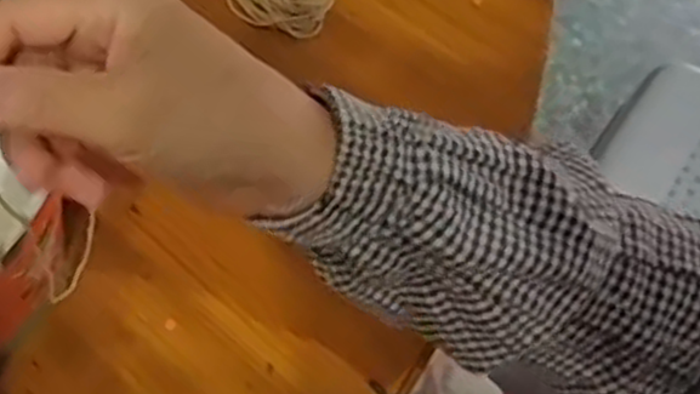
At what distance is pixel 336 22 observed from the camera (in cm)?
52.2

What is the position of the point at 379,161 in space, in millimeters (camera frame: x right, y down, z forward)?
(8, -12, 297)

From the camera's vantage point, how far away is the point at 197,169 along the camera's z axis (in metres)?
0.273

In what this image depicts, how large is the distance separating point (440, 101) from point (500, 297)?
206 millimetres

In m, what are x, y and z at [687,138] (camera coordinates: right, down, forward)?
(0.323, -0.063, 0.963)

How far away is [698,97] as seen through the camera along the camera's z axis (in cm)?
95.9

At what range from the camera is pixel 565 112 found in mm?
1479

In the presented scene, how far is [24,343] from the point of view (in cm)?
41.4

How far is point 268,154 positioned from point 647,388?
18.4 centimetres

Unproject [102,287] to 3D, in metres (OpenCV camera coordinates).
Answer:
(-0.122, 0.046, 0.432)

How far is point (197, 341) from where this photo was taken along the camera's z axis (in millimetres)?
430

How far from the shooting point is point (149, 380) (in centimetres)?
41.8

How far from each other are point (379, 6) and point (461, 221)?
0.258m

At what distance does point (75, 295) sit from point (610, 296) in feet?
0.775

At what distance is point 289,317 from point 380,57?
16.6 cm

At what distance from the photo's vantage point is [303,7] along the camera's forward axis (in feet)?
1.697

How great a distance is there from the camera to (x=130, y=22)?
26.6 cm
